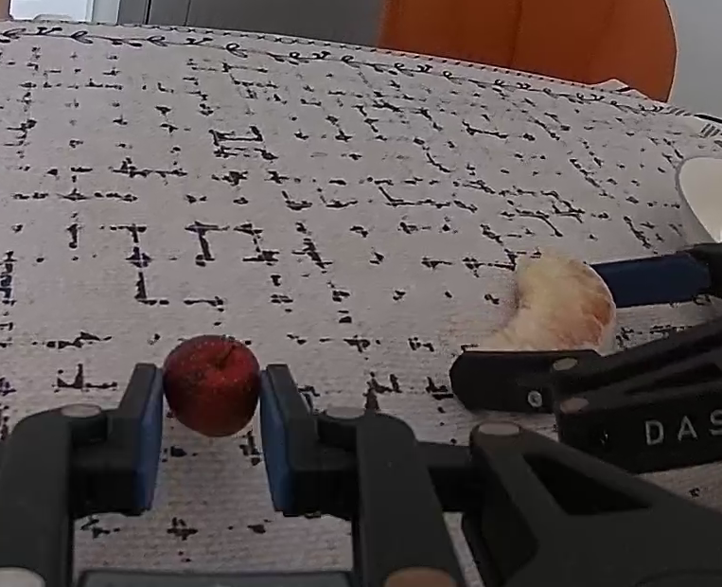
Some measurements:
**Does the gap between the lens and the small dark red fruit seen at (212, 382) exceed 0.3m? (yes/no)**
no

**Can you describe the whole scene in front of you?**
I see a table covered with a white cloth printed with dark broken lines, with a small round red fruit between two gripper fingers. To the right are a pale curved piece, another black gripper with a blue finger pad, and part of a white object at the edge. An orange chair back is visible behind the table.

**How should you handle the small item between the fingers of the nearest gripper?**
Grip it gently to avoid bruising it.

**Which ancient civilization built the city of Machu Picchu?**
Machu Picchu was built by the Inca civilization.

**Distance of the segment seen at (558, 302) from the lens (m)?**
The camera is 0.254m from the segment seen at (558, 302).

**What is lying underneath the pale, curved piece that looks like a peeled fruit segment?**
The pale, curved piece is on a white cloth with dark broken-line markings.

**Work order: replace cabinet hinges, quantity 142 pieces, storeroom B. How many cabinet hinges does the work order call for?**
The work order calls for 142 pieces.

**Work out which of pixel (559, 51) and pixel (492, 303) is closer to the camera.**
Pixel (492, 303).

